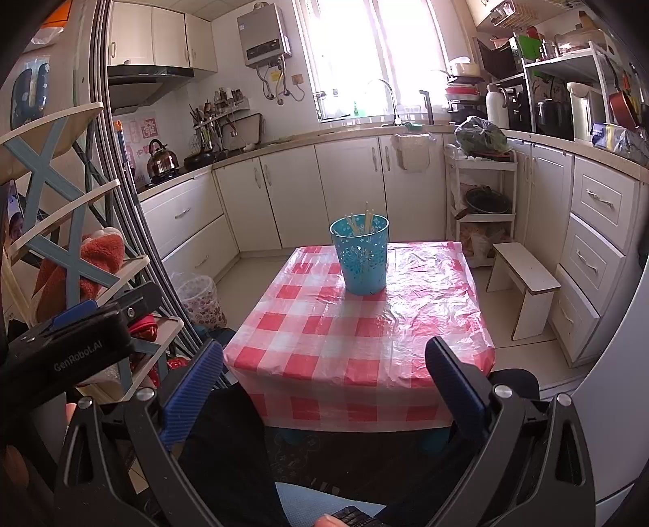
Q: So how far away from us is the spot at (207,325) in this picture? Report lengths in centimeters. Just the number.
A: 113
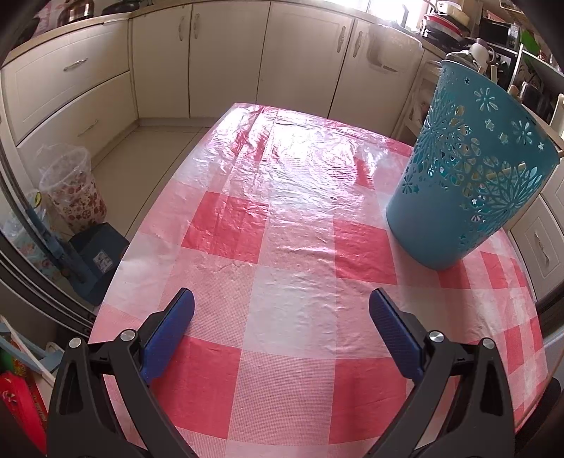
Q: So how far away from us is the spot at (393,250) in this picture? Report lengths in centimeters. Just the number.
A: 17
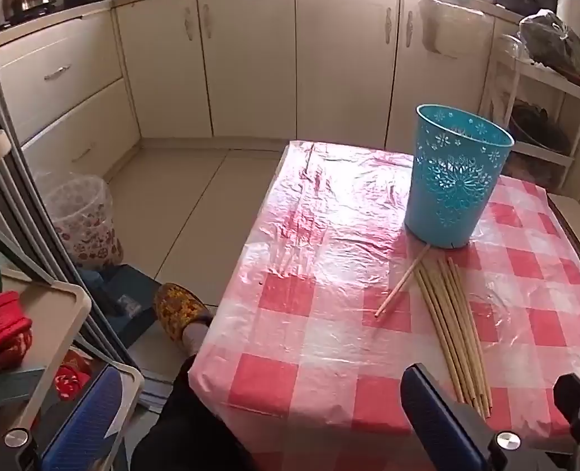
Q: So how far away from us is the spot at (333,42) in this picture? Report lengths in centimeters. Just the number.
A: 112
